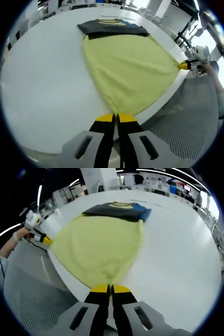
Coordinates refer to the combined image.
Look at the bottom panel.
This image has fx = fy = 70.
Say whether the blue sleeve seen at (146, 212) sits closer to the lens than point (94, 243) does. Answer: no
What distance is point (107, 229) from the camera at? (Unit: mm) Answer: 233 mm
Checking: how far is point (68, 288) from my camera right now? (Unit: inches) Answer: 5.4 in
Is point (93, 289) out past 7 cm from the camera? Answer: yes
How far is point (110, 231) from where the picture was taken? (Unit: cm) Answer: 22.0 cm
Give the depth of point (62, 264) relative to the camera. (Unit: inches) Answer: 7.2 in
